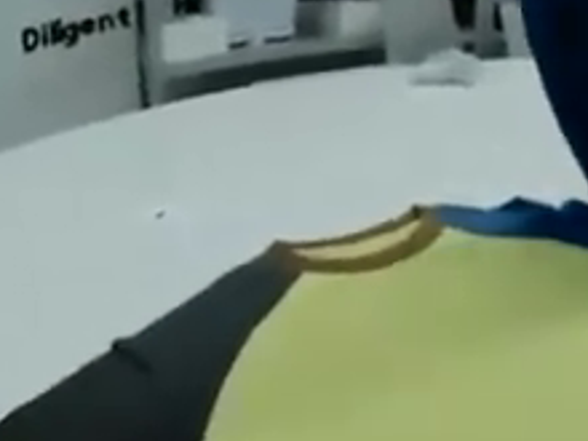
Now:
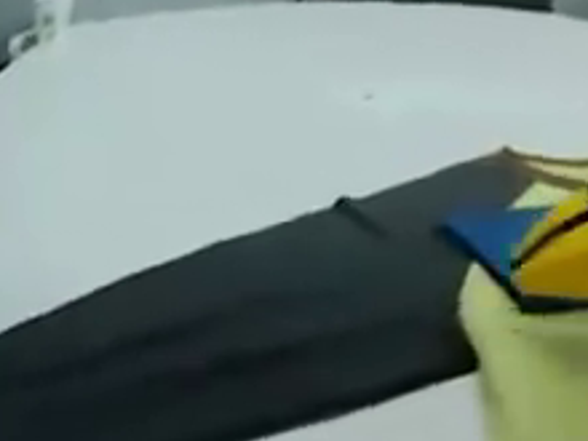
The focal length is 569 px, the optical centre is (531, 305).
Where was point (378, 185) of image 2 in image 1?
[154, 318]
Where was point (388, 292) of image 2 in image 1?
[151, 435]
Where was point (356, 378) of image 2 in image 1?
out of view
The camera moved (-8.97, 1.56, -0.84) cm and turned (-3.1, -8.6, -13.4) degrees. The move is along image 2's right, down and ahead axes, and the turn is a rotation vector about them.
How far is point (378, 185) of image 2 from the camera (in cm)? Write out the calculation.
Match in image 1: (154, 318)
Lens distortion: too large to triangulate
Depth ≈ 34.6 cm
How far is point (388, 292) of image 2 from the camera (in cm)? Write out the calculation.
Match in image 1: (151, 435)
Lens distortion: too large to triangulate
Depth ≈ 26.3 cm
